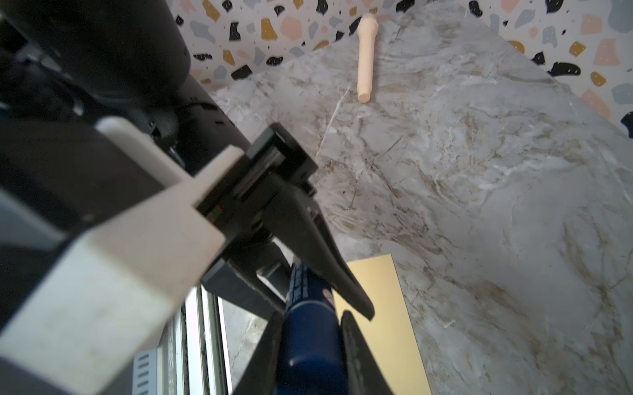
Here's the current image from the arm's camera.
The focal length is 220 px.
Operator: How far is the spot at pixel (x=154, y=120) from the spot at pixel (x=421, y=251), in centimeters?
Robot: 35.2 centimeters
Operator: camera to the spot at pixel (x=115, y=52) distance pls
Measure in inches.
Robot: 3.7 inches
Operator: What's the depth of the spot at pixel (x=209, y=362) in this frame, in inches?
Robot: 12.7 inches
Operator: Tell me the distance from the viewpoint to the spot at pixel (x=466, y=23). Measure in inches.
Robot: 20.7 inches
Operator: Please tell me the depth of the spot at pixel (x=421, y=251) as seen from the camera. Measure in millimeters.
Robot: 337 millimeters
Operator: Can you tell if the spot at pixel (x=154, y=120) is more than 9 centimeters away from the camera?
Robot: Yes
